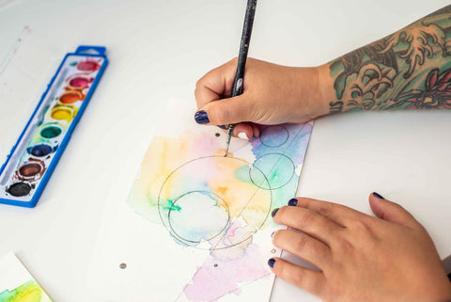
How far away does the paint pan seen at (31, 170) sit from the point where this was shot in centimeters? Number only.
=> 57.3
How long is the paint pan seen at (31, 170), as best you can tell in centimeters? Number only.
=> 2.8
